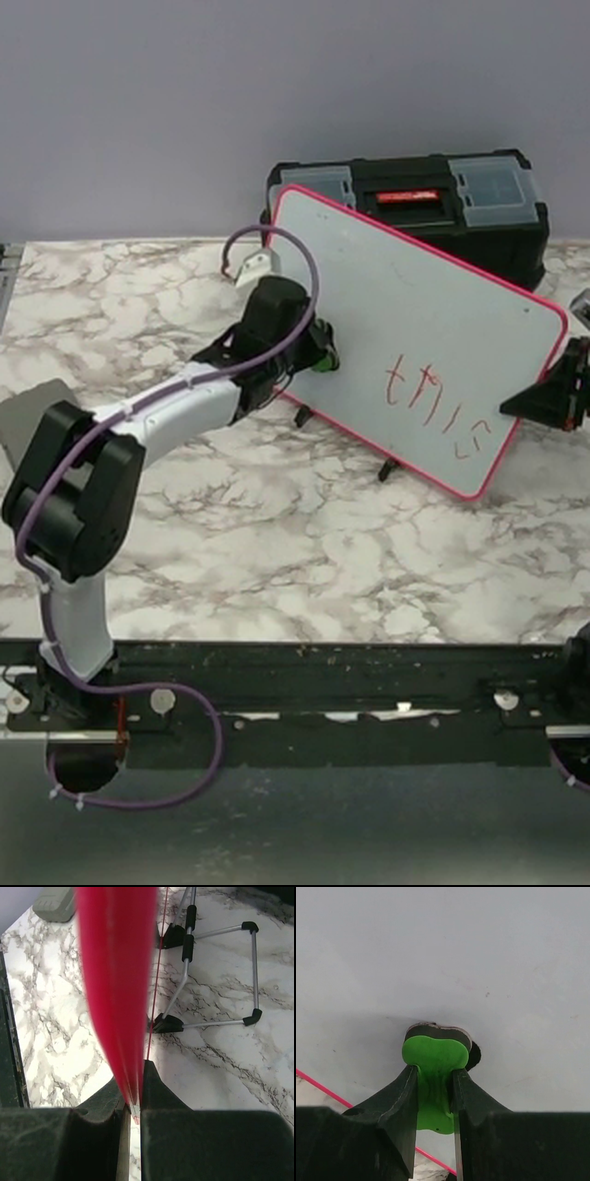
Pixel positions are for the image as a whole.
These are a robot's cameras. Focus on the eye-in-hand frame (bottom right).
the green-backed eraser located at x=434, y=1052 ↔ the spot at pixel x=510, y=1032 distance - 5 cm
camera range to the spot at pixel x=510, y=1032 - 14 cm
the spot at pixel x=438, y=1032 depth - 13 cm
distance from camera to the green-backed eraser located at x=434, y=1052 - 13 cm
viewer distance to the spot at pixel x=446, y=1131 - 15 cm
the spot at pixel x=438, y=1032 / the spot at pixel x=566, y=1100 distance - 10 cm
